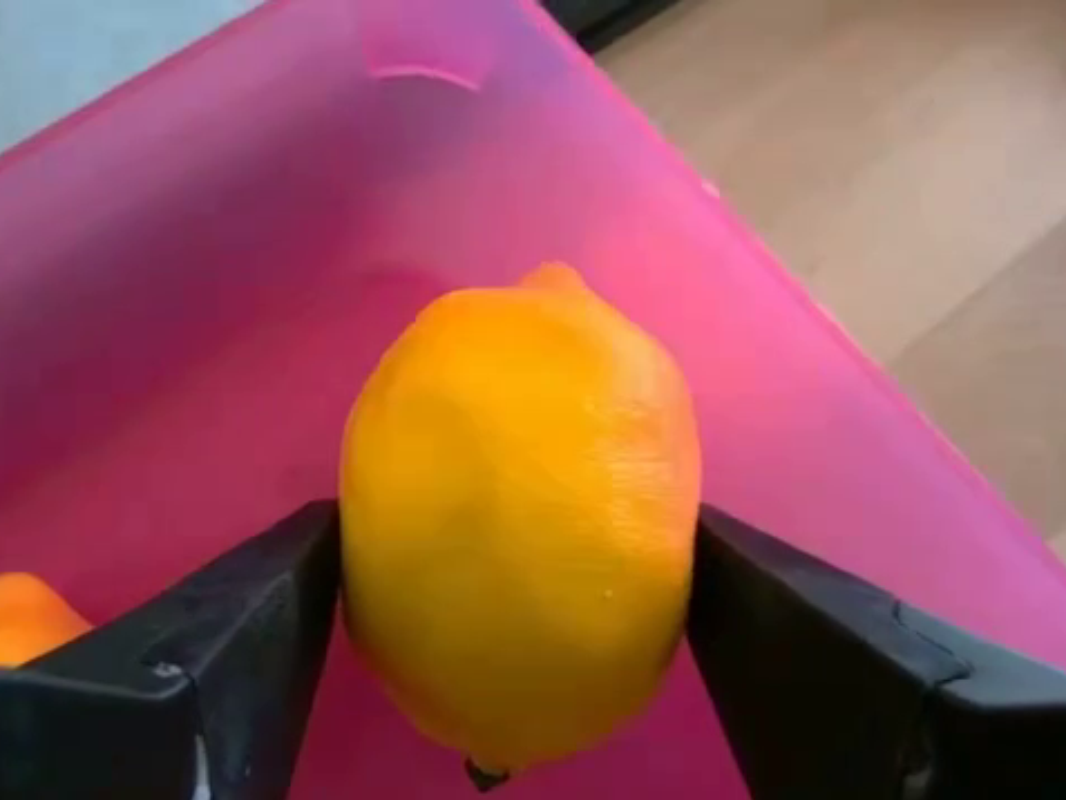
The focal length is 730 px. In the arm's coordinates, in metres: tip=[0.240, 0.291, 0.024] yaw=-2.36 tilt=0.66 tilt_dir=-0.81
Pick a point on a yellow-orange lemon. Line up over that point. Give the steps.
Yellow-orange lemon: at (517, 515)
Going straight down, the gripper lands at: (507, 536)
Gap right in the image ≈ -0.001 m
Gap up in the image ≈ -0.001 m
Image right, in the arm's axes = (cos(yaw), sin(yaw)) = (cos(-2.36), sin(-2.36)) = (-0.710, -0.704)
Image up, in the arm's axes = (-sin(yaw), cos(yaw)) = (0.704, -0.710)
Move = gap right × image right + gap up × image up = -0.001 × (-0.710, -0.704) + (-0.001) × (0.704, -0.710) = (0.000, 0.001) m
Goal = tip + move = (0.240, 0.291) + (0.000, 0.001) = (0.240, 0.292) m
Distance to move = √(0.000² + 0.001²) = 0.001 m
Lined up before the move (within 0.02 m)? 0.001 < 0.02, so yes
